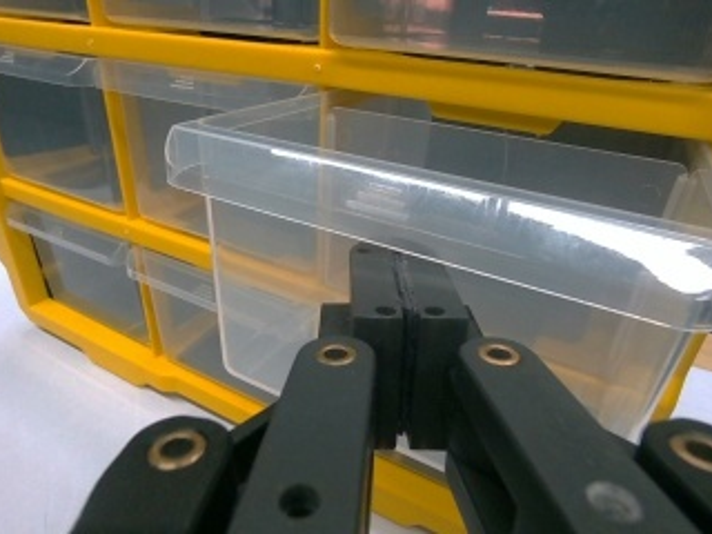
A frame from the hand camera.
pixel (x=368, y=81) observed depth = 16.1 cm.
range to pixel (x=78, y=468) = 26.2 cm.
how much farther pixel (x=688, y=72) is than pixel (x=366, y=181) = 2.6 cm.
which nearer pixel (x=3, y=455) or pixel (x=426, y=234) = Pixel (x=426, y=234).
pixel (x=366, y=181) / pixel (x=688, y=72) distance = 9.1 cm.
pixel (x=566, y=234) camera range = 7.8 cm.
